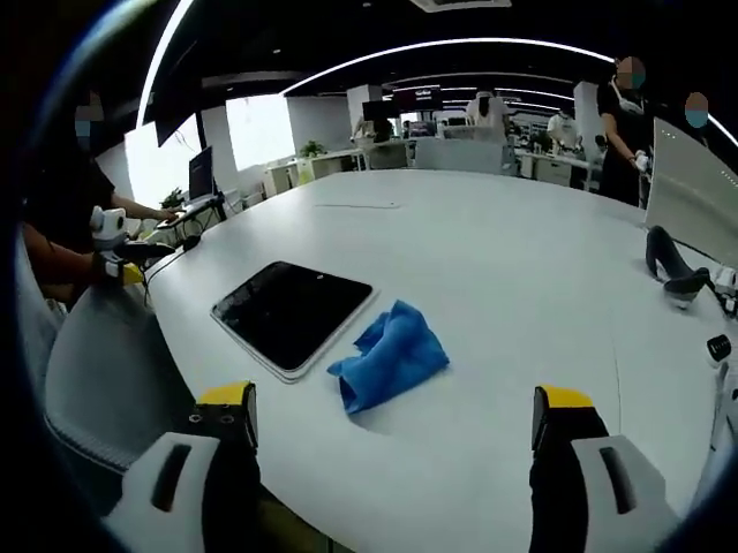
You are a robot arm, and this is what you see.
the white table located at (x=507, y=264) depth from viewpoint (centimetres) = 33.4
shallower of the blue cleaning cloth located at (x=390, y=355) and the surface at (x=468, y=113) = blue cleaning cloth located at (x=390, y=355)
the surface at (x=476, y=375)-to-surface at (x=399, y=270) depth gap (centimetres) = 16.0
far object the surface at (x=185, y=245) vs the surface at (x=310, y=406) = surface at (x=185, y=245)
